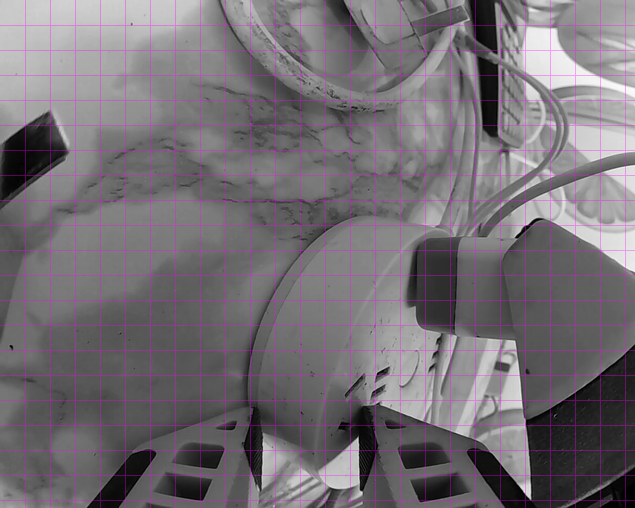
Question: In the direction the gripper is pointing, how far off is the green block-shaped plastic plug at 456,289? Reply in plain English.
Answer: The approach-axis offset between the TCP and the green block-shaped plastic plug at 456,289 is 0.009m.

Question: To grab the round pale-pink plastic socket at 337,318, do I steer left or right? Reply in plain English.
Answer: To center on the round pale-pink plastic socket at 337,318, the arm must translate right.

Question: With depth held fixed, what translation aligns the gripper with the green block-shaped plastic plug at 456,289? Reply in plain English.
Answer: To point right at the green block-shaped plastic plug at 456,289, I need to shift 0.046m to the right and 0.035m up.

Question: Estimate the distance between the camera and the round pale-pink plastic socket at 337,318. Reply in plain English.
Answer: The distance from the camera to the round pale-pink plastic socket at 337,318 is 0.080m.

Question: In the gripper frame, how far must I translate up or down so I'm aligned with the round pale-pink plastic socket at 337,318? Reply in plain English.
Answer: In the wrist camera image, the vertical offset of the round pale-pink plastic socket at 337,318 from the gripper's pointing line is 0.032m up.

